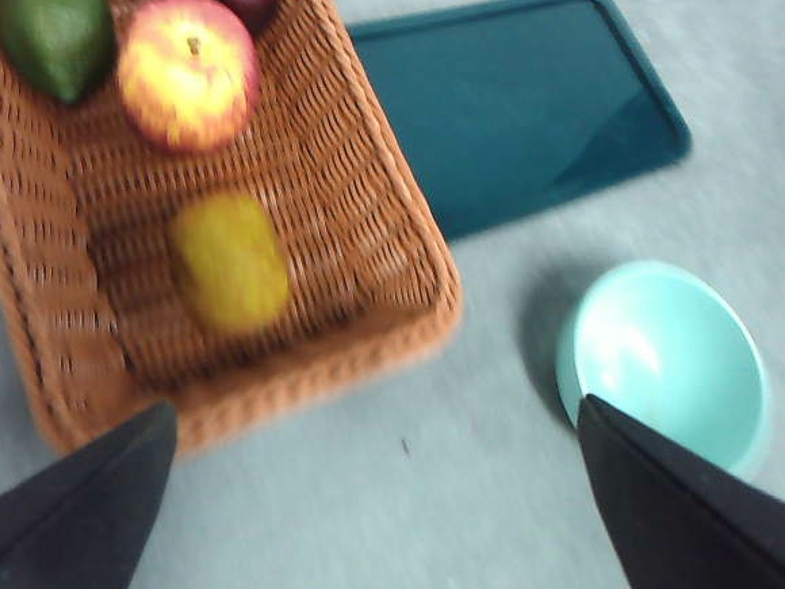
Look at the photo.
Input: Would the hand remain short of the yellowish fruit following a 250 millimetres forward move along its axis? Answer yes or no.
Output: no
Input: can u tell if the yellowish fruit is left or right of gripper
Output: left
